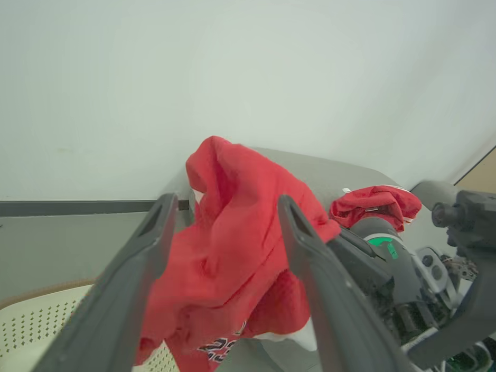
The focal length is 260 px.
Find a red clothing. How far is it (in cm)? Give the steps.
Position in the image: (386, 202)
Opposite edges: (331, 204), (419, 210)
Apparent size = sqrt((419 - 331)**2 + (210 - 204)**2) = 88 px
Real size ~ 19.3 cm
Distance from the camera = focal length * real size / apparent size = 260 * 19.3 / 88 = 57.0 cm
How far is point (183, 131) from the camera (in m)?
0.67
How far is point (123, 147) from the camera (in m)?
0.63
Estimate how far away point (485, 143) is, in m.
1.39
